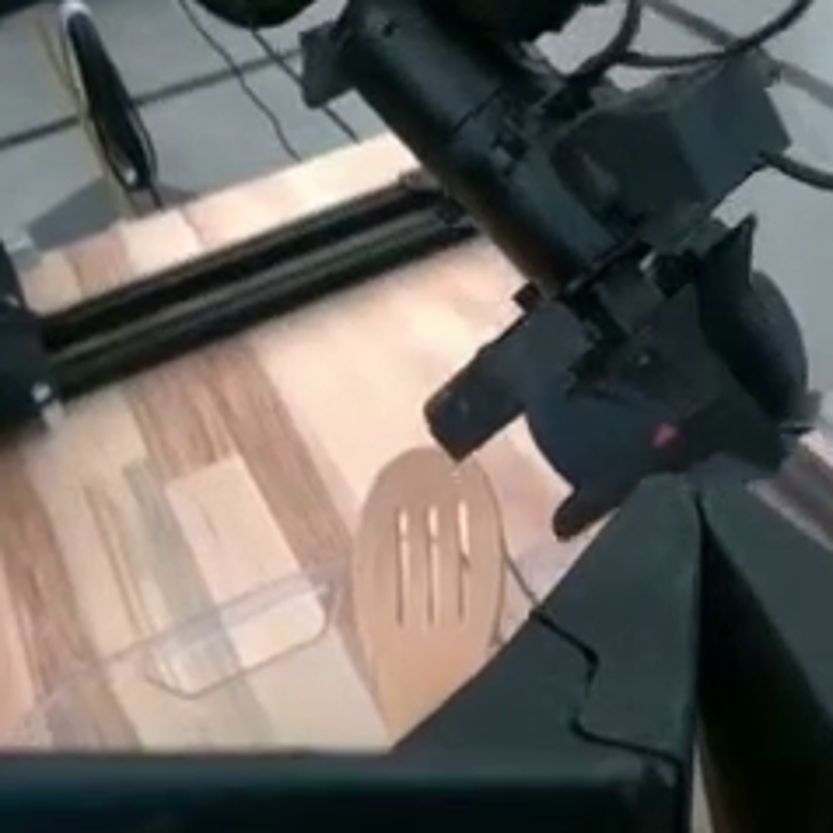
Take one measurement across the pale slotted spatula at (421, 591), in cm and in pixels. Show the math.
Physical size ≈ 6.0 cm
Opposite edges: (349, 588), (506, 596)
Size in the image = √((506 − 349)² + (596 − 588)²) = 157 px
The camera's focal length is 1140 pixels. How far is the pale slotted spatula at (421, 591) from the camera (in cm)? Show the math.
Distance from the camera = focal length × physical size ÷ size in the image = 1140 × 6.0 ÷ 157 = 43.6 cm
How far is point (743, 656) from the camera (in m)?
0.079
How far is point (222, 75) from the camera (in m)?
3.083
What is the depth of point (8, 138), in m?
2.866
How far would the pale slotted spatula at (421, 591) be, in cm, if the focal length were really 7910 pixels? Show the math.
Distance from the camera = focal length × physical size ÷ size in the image = 7910 × 6.0 ÷ 157 = 302.3 cm
